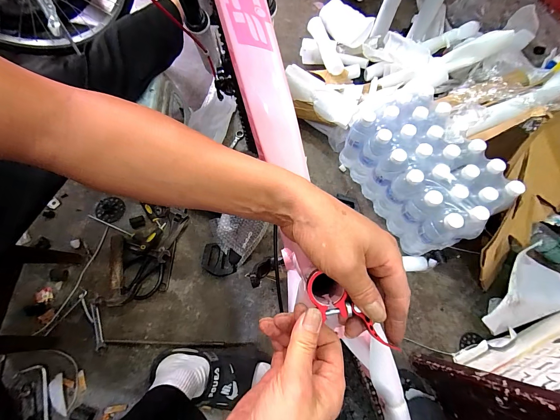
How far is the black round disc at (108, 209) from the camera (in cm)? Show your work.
Edges: (94, 209), (125, 209)
Real size ~ 8.7 cm
Apparent size = 125 - 94 = 31 px
Focal length ~ 270 px
Distance = focal length * real size / apparent size = 270 * 8.7 / 31 = 75.8 cm
